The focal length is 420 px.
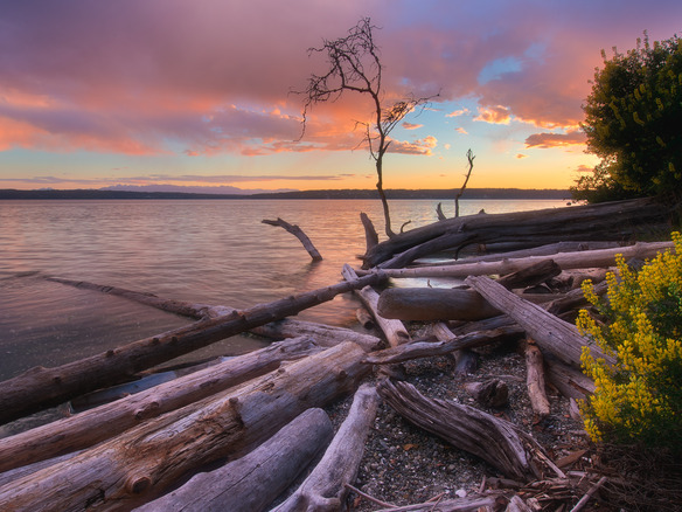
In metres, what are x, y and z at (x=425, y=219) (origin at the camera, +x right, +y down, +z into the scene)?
(9.06, -3.97, 45.47)

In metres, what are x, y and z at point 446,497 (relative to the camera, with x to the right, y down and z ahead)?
(0.74, 1.69, 2.97)

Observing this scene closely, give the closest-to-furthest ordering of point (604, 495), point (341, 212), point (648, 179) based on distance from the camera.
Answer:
point (604, 495)
point (648, 179)
point (341, 212)

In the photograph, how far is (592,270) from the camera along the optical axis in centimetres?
959

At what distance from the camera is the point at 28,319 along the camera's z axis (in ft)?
30.7

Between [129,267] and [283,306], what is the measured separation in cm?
1149

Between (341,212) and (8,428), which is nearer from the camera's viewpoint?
(8,428)

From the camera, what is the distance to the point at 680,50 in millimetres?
11584

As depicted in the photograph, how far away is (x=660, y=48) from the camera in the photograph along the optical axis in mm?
12610

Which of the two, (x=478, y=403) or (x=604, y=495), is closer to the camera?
(x=604, y=495)

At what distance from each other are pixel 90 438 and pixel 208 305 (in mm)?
5469

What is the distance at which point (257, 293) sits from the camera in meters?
12.1

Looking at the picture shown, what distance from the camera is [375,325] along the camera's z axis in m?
8.48

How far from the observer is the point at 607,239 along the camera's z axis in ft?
41.9

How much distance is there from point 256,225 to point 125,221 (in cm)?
1626

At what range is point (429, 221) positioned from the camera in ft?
132

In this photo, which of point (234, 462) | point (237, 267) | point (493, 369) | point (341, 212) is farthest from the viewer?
point (341, 212)

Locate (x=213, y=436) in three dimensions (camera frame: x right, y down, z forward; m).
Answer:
(-1.03, 1.45, 3.31)

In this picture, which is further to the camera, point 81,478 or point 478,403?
point 478,403

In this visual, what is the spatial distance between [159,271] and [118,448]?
13.8 meters

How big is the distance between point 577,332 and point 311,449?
3354 mm

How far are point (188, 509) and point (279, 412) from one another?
1.53m

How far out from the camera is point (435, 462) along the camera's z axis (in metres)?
3.50
